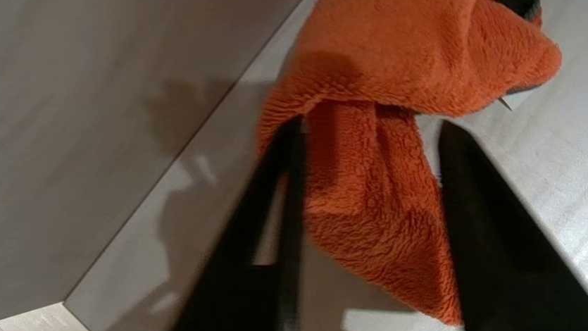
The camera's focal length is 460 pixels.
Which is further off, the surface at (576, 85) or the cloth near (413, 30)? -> Of the surface at (576, 85) and the cloth near (413, 30), the one farther from the camera is the surface at (576, 85).
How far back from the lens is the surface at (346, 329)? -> Measured from the camera, the surface at (346, 329) is 220 millimetres away.
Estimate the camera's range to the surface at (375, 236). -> The depth of the surface at (375, 236) is 169 millimetres.
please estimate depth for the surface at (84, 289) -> The distance from the camera to the surface at (84, 289) comes out to 245 millimetres.
